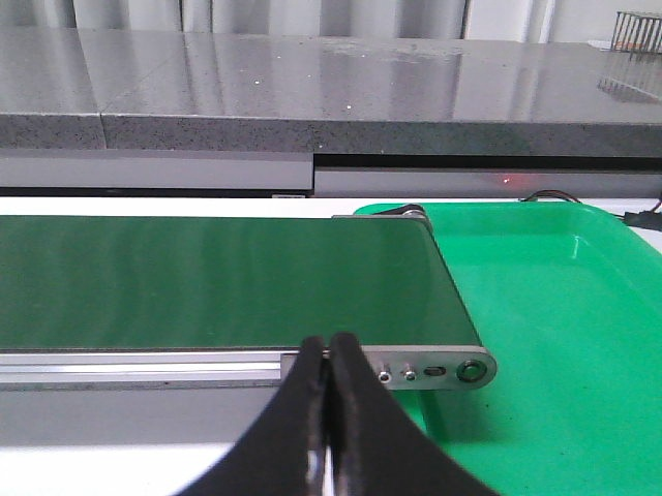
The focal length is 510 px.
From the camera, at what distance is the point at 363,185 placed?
60.8 cm

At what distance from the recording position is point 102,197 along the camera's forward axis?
590 millimetres

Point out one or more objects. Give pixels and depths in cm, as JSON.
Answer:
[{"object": "green tray", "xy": [559, 341], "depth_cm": 37.9}]

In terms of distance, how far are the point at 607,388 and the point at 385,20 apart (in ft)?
3.27

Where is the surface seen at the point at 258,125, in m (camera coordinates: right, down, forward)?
(-0.075, -0.119, 0.549)

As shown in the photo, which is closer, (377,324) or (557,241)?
(377,324)

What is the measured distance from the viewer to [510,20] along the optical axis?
1130 millimetres

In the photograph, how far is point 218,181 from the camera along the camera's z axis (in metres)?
0.59

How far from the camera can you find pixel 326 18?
1136mm

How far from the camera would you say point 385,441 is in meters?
0.07

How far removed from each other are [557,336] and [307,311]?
20.6cm

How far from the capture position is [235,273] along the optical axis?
1.070 feet

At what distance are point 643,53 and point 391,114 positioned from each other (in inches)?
31.59

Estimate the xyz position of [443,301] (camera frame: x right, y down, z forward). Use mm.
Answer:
(69, 39, 306)

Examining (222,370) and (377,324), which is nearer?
(222,370)

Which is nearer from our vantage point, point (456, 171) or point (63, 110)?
point (63, 110)

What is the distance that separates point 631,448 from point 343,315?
0.18m

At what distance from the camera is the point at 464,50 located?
1.01m
